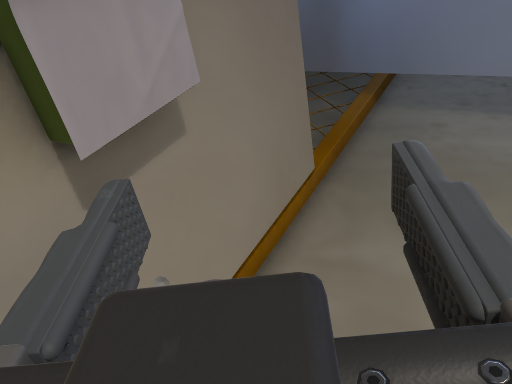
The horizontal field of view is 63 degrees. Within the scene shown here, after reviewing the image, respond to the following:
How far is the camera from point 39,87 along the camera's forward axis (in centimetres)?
26.9

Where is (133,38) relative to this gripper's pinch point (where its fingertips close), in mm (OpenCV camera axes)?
(-88, -107, 133)

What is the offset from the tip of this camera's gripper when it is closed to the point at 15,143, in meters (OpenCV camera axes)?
(-0.163, -0.033, 0.122)

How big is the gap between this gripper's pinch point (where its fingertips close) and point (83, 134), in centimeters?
16.4

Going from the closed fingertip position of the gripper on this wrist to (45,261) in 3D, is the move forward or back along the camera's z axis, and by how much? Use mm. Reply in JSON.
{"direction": "back", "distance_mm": 38}

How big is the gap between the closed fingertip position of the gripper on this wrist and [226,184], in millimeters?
354

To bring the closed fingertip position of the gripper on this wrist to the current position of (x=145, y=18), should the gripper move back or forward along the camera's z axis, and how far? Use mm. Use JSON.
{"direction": "forward", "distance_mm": 141}

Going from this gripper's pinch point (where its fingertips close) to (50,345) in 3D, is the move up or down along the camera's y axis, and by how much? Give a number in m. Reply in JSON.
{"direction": "down", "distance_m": 0.035}

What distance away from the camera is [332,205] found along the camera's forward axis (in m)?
0.714

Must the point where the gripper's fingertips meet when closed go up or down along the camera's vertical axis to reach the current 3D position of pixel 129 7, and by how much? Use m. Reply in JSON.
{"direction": "up", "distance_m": 0.126}

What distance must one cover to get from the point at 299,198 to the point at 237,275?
0.649 ft

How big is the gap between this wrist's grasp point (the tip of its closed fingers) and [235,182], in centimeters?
37.0

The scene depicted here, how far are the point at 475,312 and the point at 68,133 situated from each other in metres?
0.270

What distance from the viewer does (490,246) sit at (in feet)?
0.315

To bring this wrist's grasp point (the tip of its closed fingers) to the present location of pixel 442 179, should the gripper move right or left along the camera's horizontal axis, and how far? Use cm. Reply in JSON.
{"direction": "right", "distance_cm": 5.2}

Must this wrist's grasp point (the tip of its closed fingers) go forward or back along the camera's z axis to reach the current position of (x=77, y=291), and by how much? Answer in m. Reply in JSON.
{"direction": "back", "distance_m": 0.050}

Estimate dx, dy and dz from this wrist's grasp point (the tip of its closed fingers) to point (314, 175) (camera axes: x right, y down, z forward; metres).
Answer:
(0.102, -0.030, 0.587)

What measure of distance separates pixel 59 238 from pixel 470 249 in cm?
11.4

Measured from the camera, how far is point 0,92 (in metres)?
0.267

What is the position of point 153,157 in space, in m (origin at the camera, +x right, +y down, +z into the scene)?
(-0.097, -0.033, 0.395)
